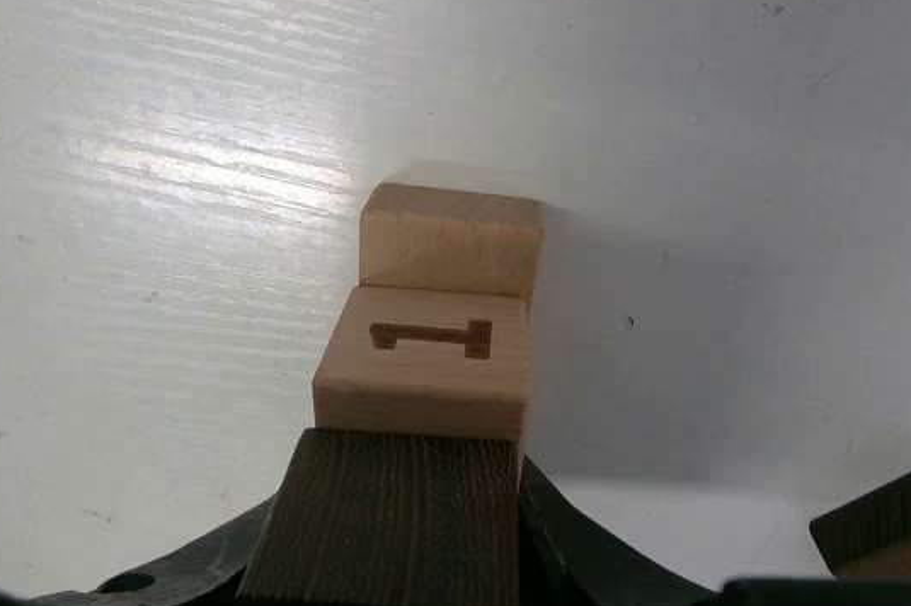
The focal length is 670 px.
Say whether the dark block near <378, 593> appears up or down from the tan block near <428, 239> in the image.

down

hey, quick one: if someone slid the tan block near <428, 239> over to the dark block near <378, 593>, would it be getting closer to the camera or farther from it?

closer

